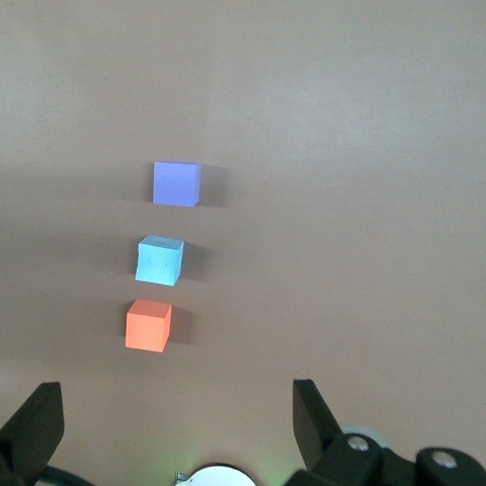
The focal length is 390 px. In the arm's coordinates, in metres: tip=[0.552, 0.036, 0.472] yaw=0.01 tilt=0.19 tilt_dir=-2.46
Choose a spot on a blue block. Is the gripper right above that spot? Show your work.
Blue block: pixel (159, 253)
Spot straight below the gripper: (239, 212)
Offset right in the image ≈ -0.117 m
Offset up in the image ≈ -0.054 m
Image right, in the arm's axes = (cos(yaw), sin(yaw)) = (cos(0.01), sin(0.01)) = (1.000, 0.010)
Image up, in the arm's axes = (-sin(yaw), cos(yaw)) = (-0.010, 1.000)
Move = offset right * image right + offset up * image up = -0.117 * (1.000, 0.010) + (-0.054) * (-0.010, 1.000) = (-0.116, -0.055) m
Goal = tip + move = (0.552, 0.036) + (-0.116, -0.055) = (0.436, -0.019) m
Length of the move = sqrt((-0.116)^2 + (-0.055)^2) = 0.128 m
Lined up (within 0.02 m)? 0.128 >= 0.02, so no
